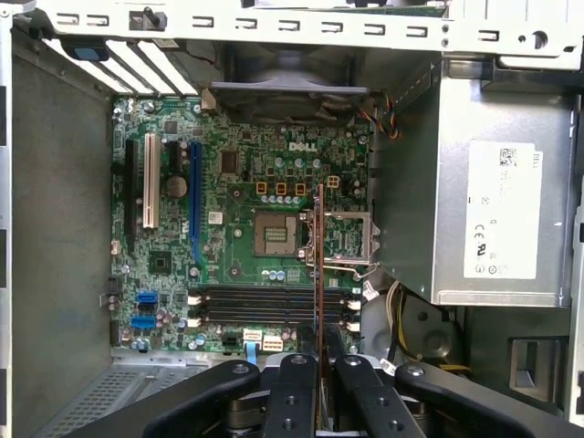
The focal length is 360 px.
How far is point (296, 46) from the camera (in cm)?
18.9
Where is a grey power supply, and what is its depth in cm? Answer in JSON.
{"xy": [420, 200], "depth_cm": 22.9}
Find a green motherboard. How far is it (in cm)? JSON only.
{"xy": [237, 228], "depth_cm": 34.8}
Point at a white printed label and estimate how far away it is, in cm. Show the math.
Position in the image: (501, 211)
Endpoints: (500, 278), (506, 142)
Size in the image = sqrt((506 - 500)**2 + (278 - 142)**2) = 136 px
True size ~ 7.8 cm
Distance from the camera = focal length * true size / size in the image = 360 * 7.8 / 136 = 20.6 cm
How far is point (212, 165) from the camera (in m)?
0.345
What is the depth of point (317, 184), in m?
0.346
